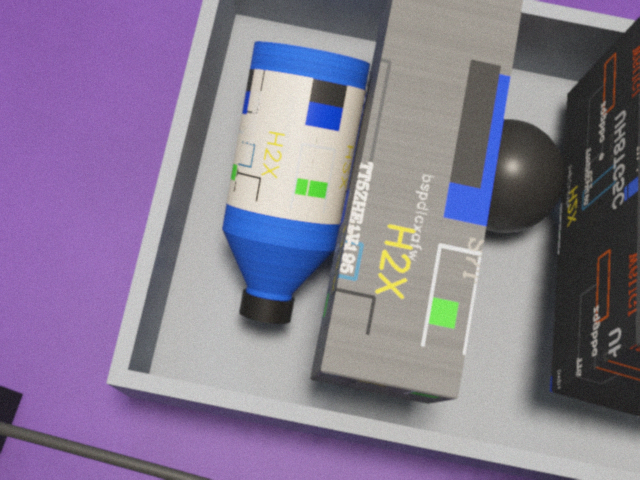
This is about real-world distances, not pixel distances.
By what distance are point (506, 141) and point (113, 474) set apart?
0.292 meters

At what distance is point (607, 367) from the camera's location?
1.530 feet

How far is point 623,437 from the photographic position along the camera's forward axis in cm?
57.1

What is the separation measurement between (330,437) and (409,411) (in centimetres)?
4.9

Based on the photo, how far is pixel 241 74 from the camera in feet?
2.031

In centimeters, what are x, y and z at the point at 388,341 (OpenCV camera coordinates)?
(3.2, 4.8, 46.1)

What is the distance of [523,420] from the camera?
57.1 cm

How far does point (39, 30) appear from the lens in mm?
625

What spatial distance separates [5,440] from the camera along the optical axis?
1.830ft

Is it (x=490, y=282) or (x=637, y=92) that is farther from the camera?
(x=490, y=282)

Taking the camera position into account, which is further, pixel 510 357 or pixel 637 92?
pixel 510 357

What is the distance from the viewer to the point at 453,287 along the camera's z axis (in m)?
0.469

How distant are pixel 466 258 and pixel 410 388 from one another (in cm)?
6.9

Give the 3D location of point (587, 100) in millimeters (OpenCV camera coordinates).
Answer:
(155, -81, 566)

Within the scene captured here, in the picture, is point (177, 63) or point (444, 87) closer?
point (444, 87)

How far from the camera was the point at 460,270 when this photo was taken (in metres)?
0.471

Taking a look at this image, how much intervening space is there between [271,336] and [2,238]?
17.4 centimetres
